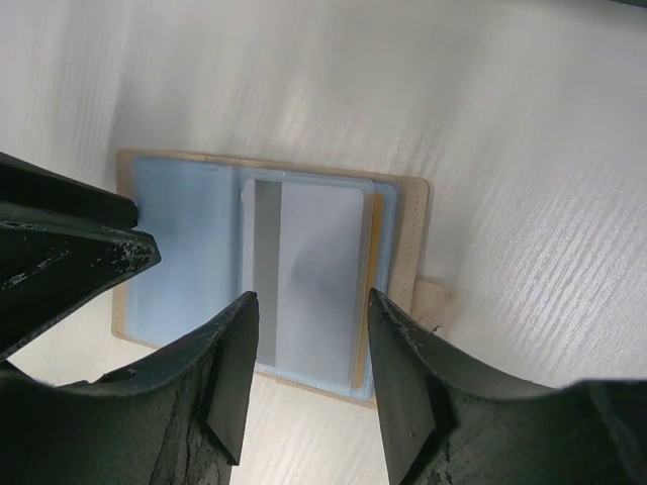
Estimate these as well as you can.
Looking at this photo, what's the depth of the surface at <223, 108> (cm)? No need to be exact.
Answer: 18 cm
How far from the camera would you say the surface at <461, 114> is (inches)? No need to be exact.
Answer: 6 in
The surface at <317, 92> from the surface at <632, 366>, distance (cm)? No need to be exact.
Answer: 16 cm
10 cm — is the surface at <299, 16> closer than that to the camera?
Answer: No
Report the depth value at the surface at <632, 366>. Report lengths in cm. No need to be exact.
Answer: 14 cm
